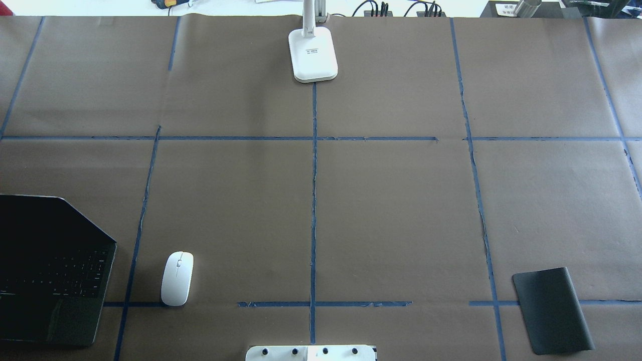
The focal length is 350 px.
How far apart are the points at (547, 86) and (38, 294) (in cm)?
135.1
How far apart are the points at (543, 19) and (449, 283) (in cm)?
85.6
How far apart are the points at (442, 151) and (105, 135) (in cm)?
86.7
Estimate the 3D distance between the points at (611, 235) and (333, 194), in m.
0.662
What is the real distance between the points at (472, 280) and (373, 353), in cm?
27.5
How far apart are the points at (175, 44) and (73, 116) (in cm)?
33.2
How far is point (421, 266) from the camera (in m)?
0.790
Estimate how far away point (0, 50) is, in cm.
98.2
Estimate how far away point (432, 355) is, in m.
0.727
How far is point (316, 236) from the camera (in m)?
0.811
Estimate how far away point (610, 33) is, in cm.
102.9
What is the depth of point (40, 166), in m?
0.863
